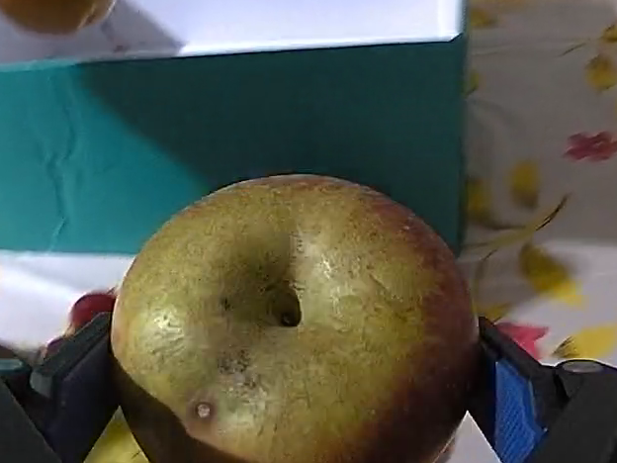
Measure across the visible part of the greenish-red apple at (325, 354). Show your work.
Real size: about 5.9 cm
Edge pixels: (112, 354), (480, 354)
Apparent size = 480 - 112 = 368 px
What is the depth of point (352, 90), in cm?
27.3
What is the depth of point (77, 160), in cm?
30.9
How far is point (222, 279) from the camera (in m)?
0.113
